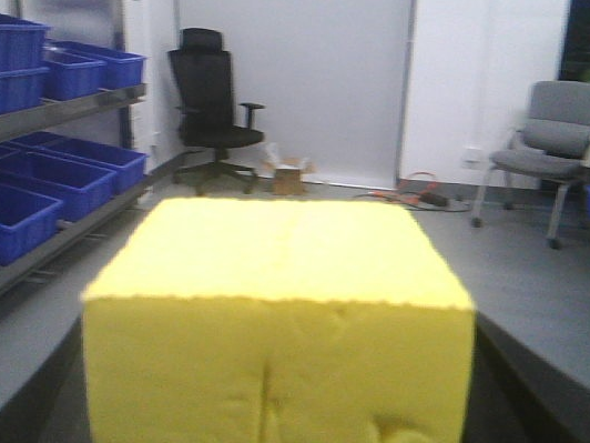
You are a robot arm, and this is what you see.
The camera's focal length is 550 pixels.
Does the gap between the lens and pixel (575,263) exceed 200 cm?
Yes.
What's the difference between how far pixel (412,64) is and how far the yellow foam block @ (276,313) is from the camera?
357.1 cm.
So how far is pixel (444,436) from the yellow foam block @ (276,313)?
3.1 cm.
